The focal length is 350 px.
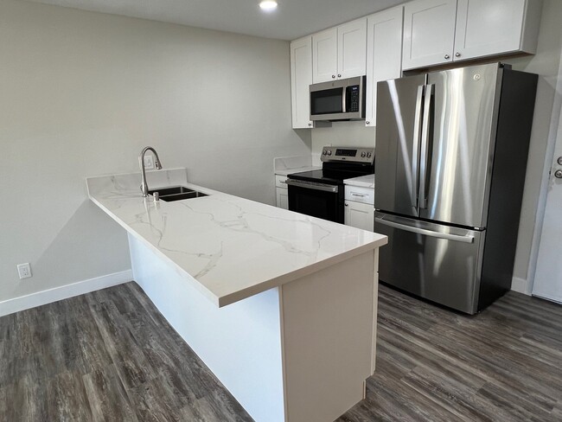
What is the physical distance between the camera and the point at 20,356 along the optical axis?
2260 millimetres

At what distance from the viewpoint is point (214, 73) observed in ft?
11.3

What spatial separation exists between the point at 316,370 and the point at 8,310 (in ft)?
8.81

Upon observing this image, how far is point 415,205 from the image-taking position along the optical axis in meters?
2.66

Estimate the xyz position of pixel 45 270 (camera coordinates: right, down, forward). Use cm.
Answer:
(-197, 49, 289)

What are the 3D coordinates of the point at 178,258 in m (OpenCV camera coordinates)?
(-0.41, 0.19, 1.38)

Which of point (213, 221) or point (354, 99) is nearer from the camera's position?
point (213, 221)

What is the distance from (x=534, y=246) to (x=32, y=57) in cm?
411

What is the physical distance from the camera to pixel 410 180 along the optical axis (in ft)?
8.71

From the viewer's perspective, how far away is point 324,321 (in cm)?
148

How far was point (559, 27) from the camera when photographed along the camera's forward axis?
236 centimetres

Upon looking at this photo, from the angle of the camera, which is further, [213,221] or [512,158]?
[512,158]

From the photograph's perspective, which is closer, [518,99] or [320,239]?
[320,239]

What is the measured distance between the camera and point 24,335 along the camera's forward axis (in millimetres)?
2488

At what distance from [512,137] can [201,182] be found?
2675 mm

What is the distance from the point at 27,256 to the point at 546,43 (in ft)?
13.8

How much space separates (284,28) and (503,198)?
2.47 m

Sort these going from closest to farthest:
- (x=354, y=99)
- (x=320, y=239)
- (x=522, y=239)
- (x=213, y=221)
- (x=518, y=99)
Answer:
(x=320, y=239) → (x=213, y=221) → (x=518, y=99) → (x=522, y=239) → (x=354, y=99)

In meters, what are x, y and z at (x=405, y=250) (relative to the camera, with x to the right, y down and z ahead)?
(1.01, 0.32, 2.80)

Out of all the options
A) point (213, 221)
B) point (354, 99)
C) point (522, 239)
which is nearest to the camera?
point (213, 221)

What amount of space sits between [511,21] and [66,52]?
321 centimetres

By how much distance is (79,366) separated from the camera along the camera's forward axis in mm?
2143

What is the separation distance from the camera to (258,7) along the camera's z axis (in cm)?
276
